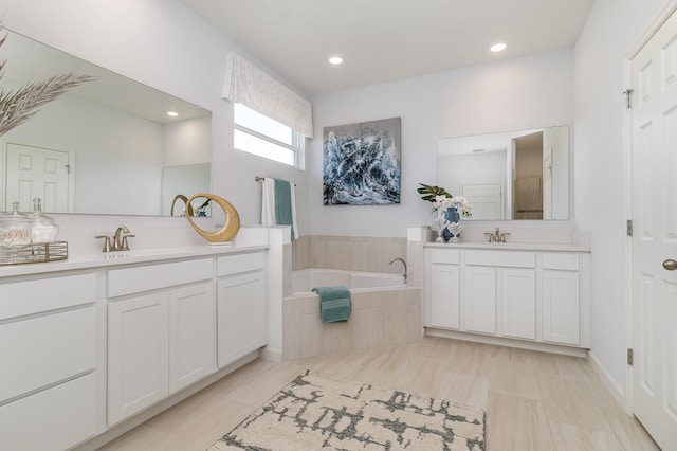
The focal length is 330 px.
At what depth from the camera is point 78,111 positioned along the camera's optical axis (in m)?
1.89

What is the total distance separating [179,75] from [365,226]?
8.00 ft

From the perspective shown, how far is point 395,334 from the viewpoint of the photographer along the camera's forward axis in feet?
9.73

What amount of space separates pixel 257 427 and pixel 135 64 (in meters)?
2.36

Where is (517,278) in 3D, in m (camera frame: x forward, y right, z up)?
(2.83, 1.54, -0.46)

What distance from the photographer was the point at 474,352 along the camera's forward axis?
2.82 meters

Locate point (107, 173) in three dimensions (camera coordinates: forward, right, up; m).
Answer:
(2.03, -1.42, 0.32)

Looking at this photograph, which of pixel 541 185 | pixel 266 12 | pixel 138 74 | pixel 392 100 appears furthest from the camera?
pixel 392 100

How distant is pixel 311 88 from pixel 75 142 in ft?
8.99

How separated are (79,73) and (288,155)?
7.48 ft

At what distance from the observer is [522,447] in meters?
1.60

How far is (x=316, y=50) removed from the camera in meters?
3.17

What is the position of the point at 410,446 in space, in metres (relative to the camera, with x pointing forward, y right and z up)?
(1.60, 0.35, -1.07)

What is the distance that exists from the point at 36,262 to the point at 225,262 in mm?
990

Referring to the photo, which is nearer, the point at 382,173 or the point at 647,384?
the point at 647,384

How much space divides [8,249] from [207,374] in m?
1.23

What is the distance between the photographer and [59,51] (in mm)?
1801

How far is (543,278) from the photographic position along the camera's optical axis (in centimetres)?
275

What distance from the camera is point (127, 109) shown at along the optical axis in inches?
84.1

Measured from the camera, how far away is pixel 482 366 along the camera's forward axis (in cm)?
252

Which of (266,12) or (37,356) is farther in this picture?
(266,12)

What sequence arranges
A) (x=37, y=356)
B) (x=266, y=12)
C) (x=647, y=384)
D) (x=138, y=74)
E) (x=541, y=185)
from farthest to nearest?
(x=541, y=185) > (x=266, y=12) > (x=138, y=74) > (x=647, y=384) > (x=37, y=356)

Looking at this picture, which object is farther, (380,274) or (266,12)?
(380,274)
